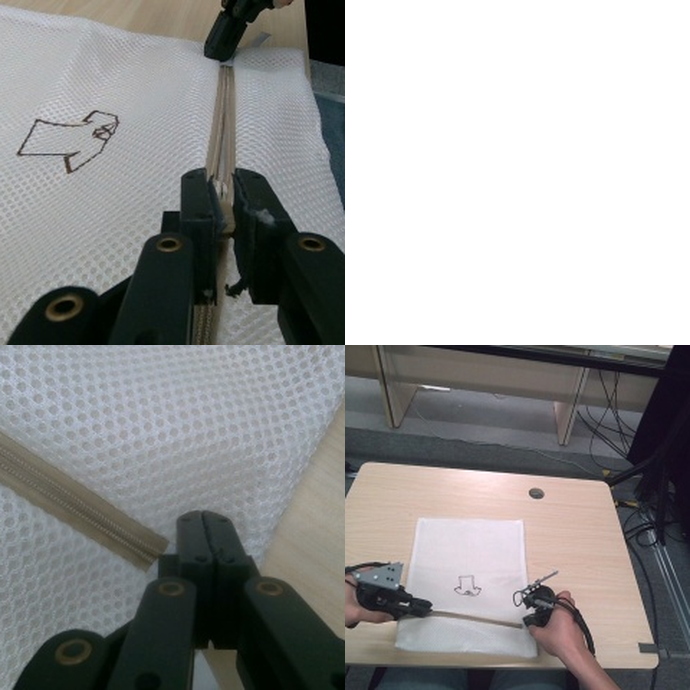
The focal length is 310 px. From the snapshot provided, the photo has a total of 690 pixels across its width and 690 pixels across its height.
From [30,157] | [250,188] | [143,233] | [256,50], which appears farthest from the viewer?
[256,50]

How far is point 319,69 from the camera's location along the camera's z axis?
1.644 m

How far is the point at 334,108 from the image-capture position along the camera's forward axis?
35.8cm

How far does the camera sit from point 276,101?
9.89 inches

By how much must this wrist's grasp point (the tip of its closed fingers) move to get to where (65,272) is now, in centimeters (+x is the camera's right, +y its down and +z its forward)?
(-7.5, 4.6, 5.7)

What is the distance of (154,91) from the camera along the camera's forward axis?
0.264 meters

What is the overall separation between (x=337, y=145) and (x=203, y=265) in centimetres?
30.5

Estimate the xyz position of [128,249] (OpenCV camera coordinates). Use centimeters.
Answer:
(-2.4, 4.3, 17.8)

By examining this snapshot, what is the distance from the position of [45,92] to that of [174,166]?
0.120 meters

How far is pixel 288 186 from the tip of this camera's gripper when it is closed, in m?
0.099

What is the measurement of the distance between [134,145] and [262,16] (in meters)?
0.247

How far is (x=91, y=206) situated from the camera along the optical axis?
0.196m

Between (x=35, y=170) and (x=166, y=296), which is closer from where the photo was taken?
(x=166, y=296)

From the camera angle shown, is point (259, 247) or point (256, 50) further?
point (256, 50)

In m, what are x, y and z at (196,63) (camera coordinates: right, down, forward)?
(0.022, -0.101, 0.288)

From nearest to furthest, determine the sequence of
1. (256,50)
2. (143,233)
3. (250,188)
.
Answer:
(250,188)
(143,233)
(256,50)

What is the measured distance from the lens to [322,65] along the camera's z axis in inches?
65.78

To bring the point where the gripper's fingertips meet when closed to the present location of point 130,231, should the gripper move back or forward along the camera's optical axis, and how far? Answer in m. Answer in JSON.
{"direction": "forward", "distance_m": 0.073}

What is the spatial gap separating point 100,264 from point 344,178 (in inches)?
10.45

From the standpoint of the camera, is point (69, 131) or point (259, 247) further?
point (69, 131)

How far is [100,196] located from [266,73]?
0.598 feet

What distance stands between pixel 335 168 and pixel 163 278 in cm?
31.3

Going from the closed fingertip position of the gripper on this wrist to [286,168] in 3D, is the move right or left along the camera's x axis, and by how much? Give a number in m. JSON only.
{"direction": "right", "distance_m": 0.058}

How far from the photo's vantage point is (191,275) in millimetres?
62

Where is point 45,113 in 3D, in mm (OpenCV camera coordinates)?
(-94, -44, 238)

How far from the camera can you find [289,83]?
266mm

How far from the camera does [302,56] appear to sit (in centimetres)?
29.1
